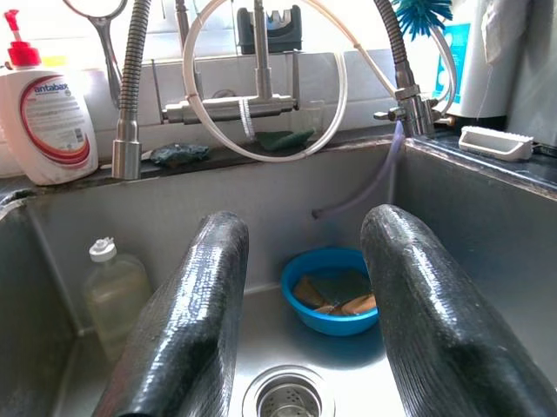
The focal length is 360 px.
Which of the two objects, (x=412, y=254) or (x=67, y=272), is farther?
(x=67, y=272)

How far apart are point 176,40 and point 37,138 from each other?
0.20m

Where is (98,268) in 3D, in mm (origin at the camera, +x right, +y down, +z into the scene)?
(-213, 72, 401)

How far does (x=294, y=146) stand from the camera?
0.49 meters

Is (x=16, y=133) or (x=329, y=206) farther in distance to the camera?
(x=329, y=206)

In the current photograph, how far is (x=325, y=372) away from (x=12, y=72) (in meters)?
0.49

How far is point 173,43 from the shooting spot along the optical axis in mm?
447

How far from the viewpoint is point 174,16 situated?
17.21 inches

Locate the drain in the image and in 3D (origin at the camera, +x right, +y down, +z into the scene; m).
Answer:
[287,398], at (0.007, 0.225, 0.404)

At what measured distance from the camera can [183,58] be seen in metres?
0.41

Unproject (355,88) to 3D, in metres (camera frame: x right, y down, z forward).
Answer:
(0.115, -0.184, 0.531)

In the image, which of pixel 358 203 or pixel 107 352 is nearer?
pixel 107 352

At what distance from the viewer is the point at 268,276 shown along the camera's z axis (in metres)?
0.55

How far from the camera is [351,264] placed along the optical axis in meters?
0.54

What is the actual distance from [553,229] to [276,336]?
1.106ft

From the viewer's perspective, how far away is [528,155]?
0.38 metres

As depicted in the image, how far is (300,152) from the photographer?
480 millimetres

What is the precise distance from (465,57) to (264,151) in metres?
0.29
